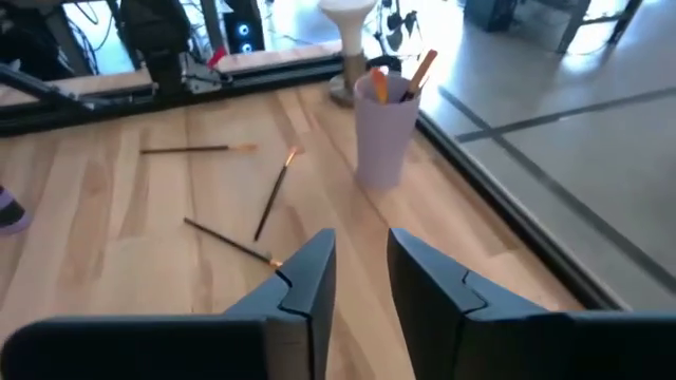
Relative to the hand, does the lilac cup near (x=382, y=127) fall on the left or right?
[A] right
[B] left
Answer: [A]
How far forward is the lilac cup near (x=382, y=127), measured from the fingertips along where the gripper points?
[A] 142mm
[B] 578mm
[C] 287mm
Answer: [C]
